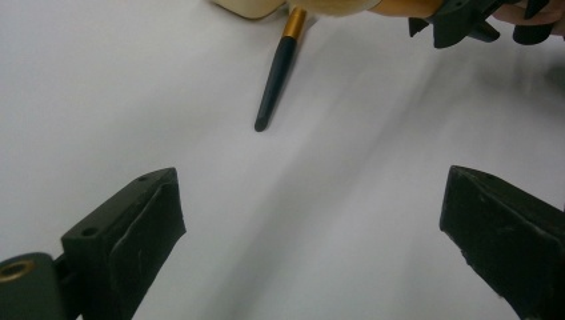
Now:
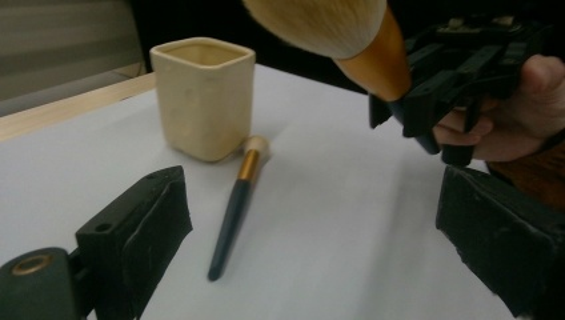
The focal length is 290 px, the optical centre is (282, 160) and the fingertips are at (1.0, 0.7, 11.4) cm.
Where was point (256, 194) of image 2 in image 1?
[302, 55]
